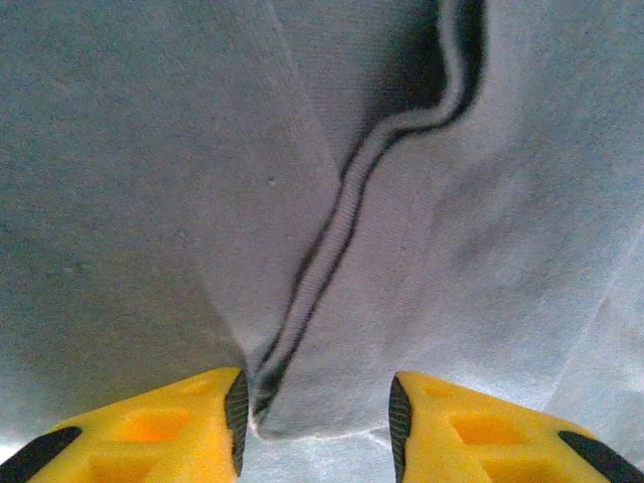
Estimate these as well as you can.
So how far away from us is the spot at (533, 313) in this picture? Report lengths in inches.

Approximately 5.3 inches

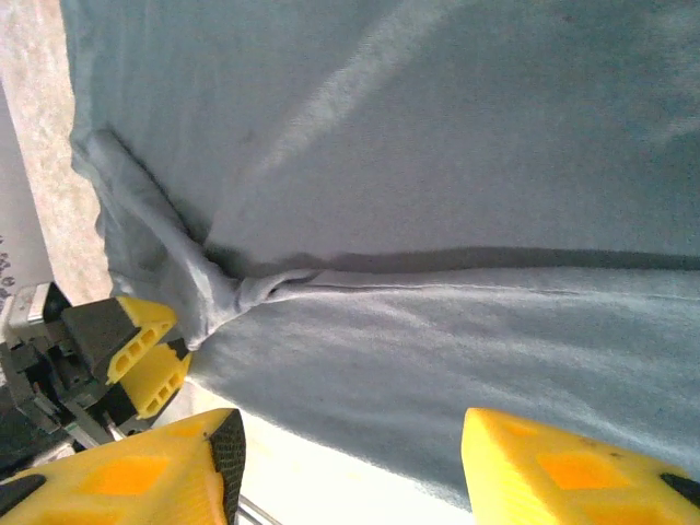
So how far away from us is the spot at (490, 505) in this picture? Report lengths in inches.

Approximately 3.0 inches

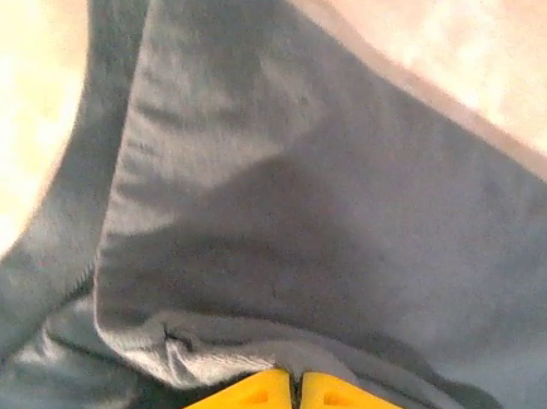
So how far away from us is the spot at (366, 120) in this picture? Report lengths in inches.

Approximately 6.2 inches

